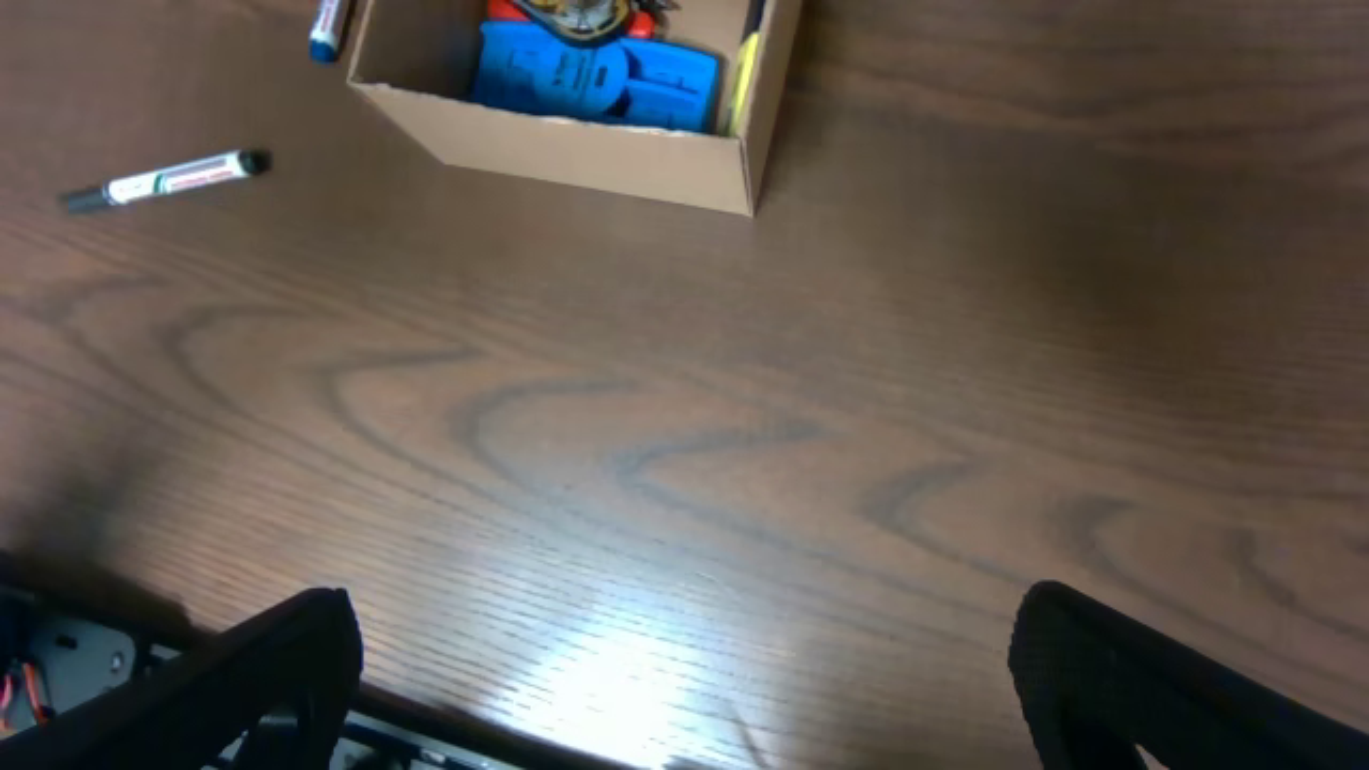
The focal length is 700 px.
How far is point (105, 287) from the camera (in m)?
0.445
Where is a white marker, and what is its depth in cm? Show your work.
Pixel: (240, 163)
Opposite edges: (66, 203), (268, 158)
Apparent size = √((268 − 66)² + (203 − 158)²) = 207 px
Actual size ≈ 13.7 cm
Depth = focal length × actual size / apparent size = 700 × 13.7 / 207 = 46.3 cm
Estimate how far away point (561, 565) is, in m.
0.384
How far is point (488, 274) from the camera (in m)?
0.408
